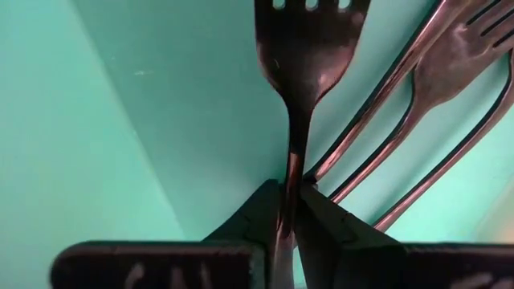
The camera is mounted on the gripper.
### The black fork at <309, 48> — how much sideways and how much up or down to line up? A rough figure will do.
Right: 0 centimeters, up: 6 centimeters

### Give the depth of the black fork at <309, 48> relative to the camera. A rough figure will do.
7 centimeters

